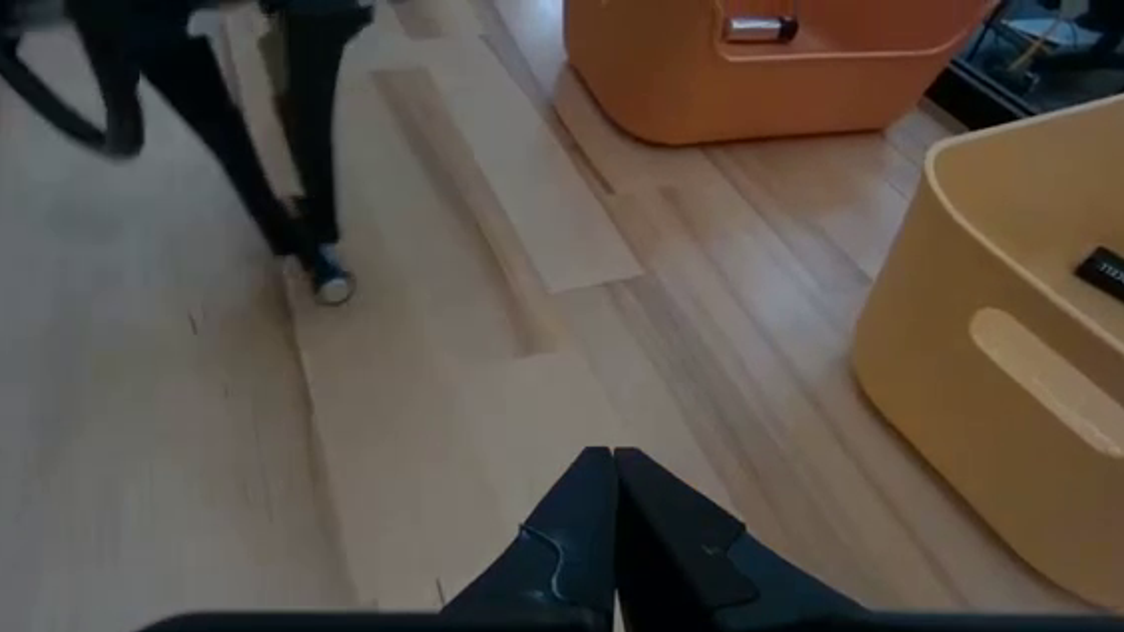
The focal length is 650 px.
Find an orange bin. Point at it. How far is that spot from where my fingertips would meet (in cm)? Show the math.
Where the fingertips would meet: pixel (604, 475), depth ≈ 10.9 cm
Orange bin: pixel (690, 88), depth ≈ 28.7 cm
Ahead = object depth − fingertip depth = 28.7 − 10.9 = 17.8 cm
Right of the fingertips ≈ 5.6 cm
Down from the fingertips ≈ -14.1 cm
Straight-line distance = √(ahead² + right² + down²) = √(17.8² + 5.6² + (-14.1)²) = 23.4 cm
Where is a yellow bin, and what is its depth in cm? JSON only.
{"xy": [1037, 192], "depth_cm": 25.5}
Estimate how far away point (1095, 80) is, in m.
2.359
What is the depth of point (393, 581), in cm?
17.1
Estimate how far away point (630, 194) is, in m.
0.291
